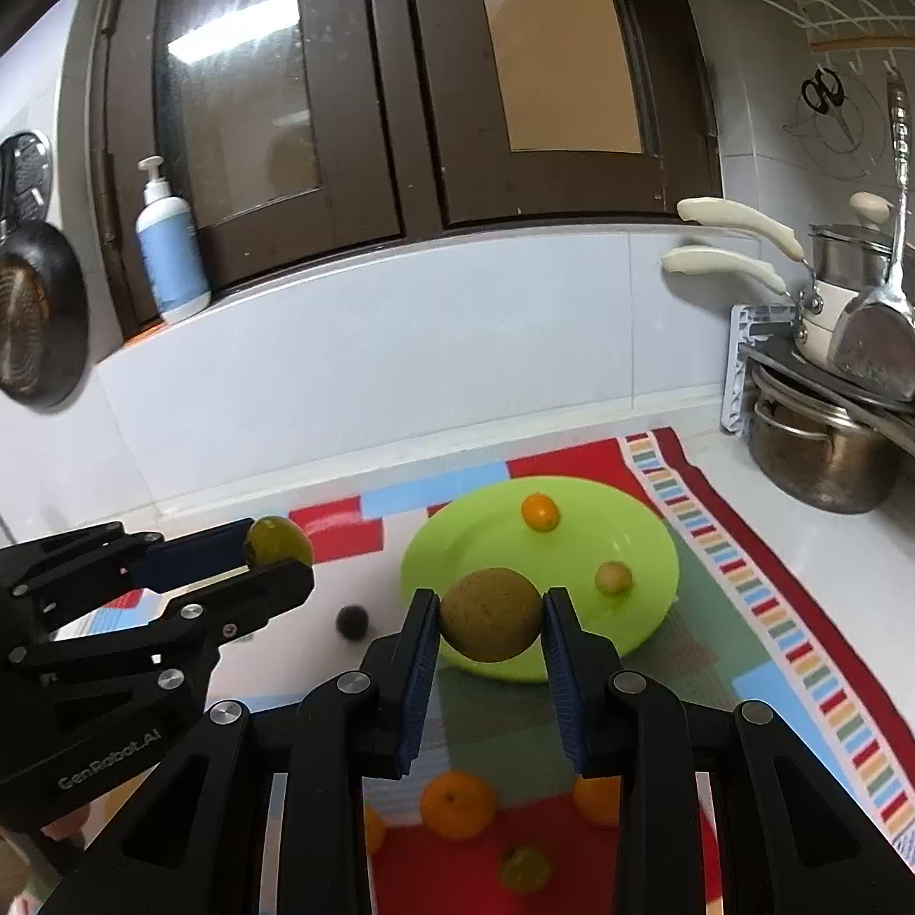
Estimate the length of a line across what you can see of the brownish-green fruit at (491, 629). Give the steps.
True span: about 2.7 cm
Endpoints: (491, 567), (491, 664)
Apparent span = 664 - 567 = 97 px
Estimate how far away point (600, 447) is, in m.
0.46
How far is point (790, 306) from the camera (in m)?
0.40
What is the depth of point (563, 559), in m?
0.35
